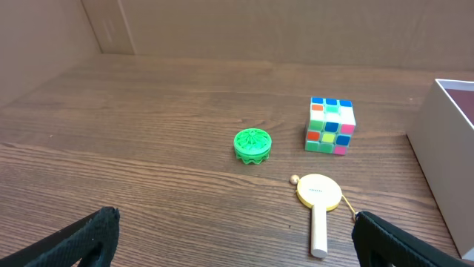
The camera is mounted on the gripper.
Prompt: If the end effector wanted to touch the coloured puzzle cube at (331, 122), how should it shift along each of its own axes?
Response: Right: 11.9 centimetres, then down: 4.8 centimetres, then forward: 21.0 centimetres.

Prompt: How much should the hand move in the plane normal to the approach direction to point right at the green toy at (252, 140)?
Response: Right: 2.1 centimetres, then down: 8.2 centimetres.

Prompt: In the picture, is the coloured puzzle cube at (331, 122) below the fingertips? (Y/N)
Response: N.

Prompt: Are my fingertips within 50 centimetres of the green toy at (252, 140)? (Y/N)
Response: Y.

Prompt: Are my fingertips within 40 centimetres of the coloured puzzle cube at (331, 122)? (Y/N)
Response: Y.

